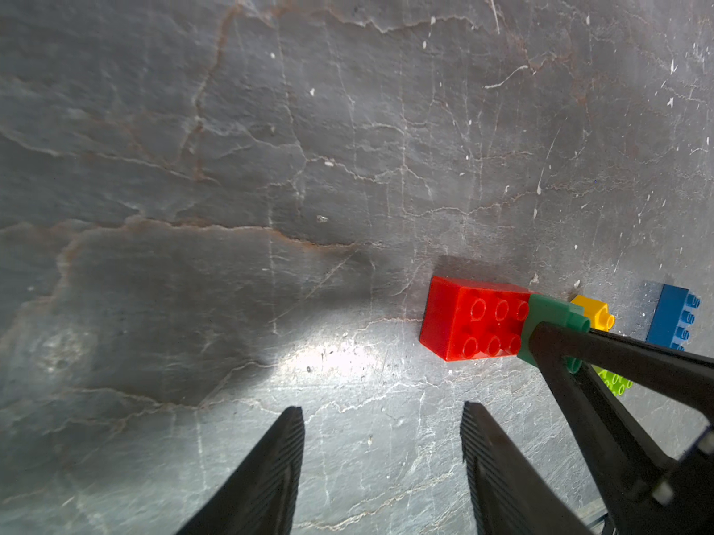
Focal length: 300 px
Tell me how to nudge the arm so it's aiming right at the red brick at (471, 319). right 4 cm, up 0 cm
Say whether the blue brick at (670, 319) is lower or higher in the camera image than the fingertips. higher
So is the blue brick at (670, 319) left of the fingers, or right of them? right
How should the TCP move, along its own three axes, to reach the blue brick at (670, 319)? right 29 cm, down 10 cm, forward 18 cm
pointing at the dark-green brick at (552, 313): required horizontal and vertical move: right 8 cm, up 0 cm
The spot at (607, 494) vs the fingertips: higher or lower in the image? lower
